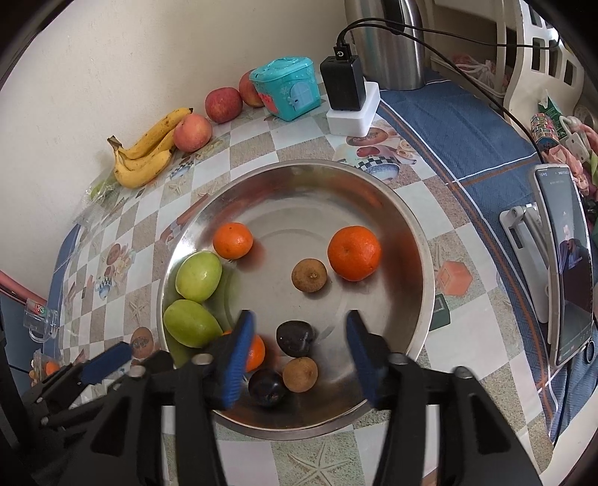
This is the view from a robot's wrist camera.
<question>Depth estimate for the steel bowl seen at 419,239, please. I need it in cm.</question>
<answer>Around 14.0 cm.</answer>
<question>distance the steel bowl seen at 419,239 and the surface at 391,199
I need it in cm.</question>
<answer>Around 3.9 cm.</answer>
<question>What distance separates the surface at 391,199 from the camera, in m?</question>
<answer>Around 0.160 m.</answer>
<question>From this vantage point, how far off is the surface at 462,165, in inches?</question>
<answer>Around 7.4 in.</answer>
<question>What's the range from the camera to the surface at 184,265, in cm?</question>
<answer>Around 19.2 cm.</answer>
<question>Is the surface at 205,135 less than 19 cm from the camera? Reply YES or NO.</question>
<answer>NO.</answer>
